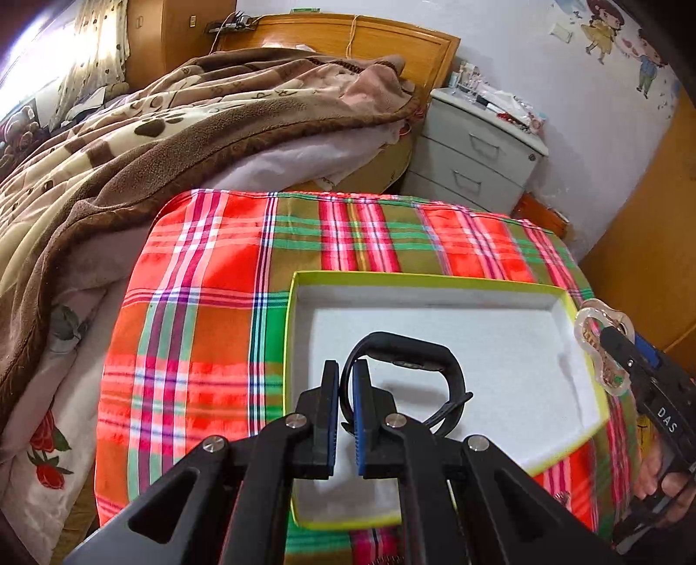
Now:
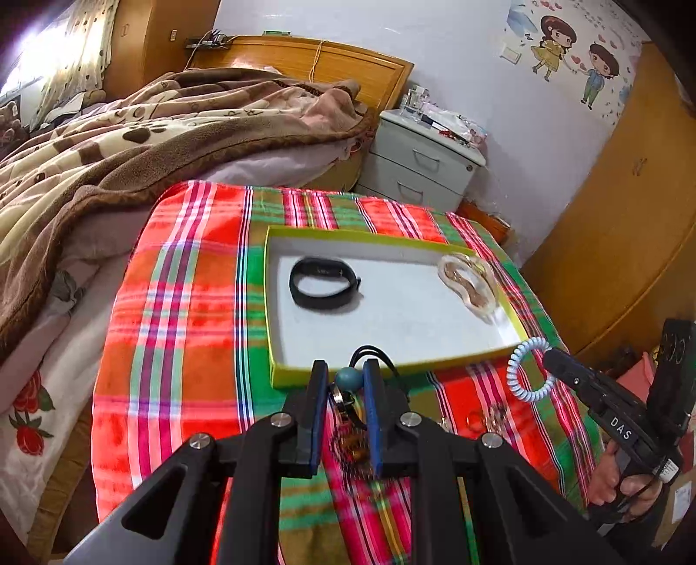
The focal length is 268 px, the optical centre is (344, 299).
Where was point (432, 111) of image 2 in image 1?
[486, 91]
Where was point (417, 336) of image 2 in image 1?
[493, 426]
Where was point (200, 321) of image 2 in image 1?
[202, 422]
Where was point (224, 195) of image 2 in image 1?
[237, 208]
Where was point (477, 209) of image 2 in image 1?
[536, 201]
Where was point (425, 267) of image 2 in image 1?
[506, 311]
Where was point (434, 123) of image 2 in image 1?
[489, 104]
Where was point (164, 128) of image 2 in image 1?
[181, 118]
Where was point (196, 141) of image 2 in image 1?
[210, 133]
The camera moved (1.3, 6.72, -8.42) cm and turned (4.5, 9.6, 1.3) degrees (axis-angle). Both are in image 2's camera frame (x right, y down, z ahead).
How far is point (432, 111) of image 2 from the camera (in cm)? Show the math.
Same point in image 1: (486, 91)
Lens distortion: too large to triangulate
Depth ≈ 84.2 cm
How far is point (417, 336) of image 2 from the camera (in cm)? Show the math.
Same point in image 1: (493, 426)
Lens distortion: too large to triangulate
Depth ≈ 25.0 cm
